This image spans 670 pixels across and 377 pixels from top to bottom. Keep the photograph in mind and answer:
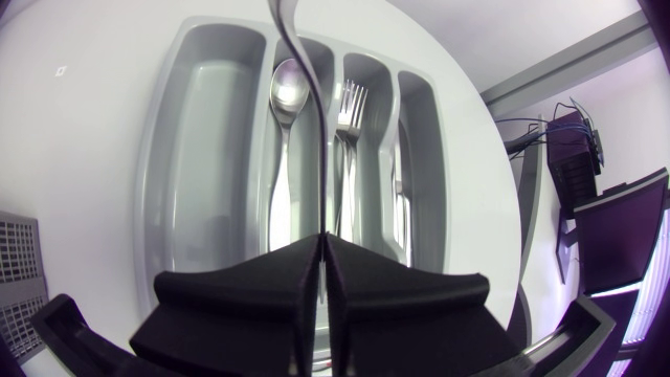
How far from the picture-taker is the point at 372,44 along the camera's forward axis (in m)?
0.312

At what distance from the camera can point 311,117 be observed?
23.6 cm

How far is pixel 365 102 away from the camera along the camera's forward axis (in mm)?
260

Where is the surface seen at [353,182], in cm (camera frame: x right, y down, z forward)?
(2.8, 0.6, 24.2)

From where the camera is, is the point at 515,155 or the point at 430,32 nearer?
the point at 430,32

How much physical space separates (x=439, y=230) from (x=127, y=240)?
0.310 metres

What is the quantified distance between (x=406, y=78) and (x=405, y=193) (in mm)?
135

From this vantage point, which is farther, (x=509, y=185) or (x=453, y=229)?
(x=509, y=185)

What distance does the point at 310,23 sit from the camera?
277 mm

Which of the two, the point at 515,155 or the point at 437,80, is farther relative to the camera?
the point at 515,155

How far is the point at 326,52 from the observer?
0.681ft

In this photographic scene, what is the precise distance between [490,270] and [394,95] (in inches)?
13.62

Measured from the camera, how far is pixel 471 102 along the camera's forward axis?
39.3 cm

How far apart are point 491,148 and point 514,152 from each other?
74.2 cm

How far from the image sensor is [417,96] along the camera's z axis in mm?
270

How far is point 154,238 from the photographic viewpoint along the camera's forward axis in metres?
0.140

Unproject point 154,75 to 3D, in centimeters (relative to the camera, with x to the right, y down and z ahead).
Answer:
(-18.1, -10.6, 18.7)

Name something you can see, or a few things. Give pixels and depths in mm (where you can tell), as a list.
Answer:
- utensil (320, 157)
- spoon (285, 89): 214 mm
